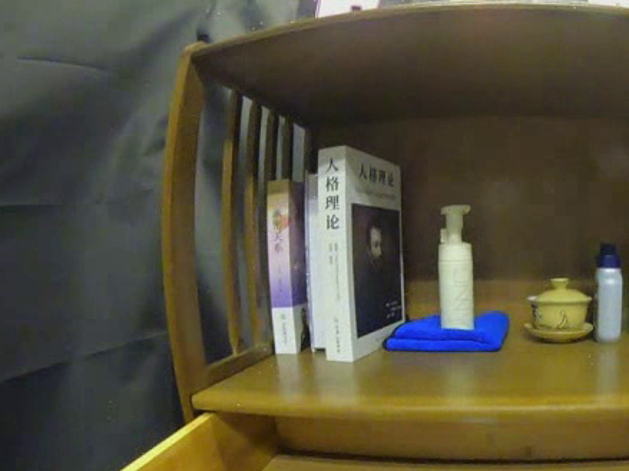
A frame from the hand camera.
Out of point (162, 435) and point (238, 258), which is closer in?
Point (238, 258).
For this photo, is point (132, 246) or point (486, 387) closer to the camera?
Point (486, 387).
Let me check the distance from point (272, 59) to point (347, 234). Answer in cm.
24.0 centimeters.
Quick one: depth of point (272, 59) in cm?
47.5 centimeters.
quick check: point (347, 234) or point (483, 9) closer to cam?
Point (483, 9).
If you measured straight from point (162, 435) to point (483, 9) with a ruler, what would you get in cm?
109.0 centimeters.
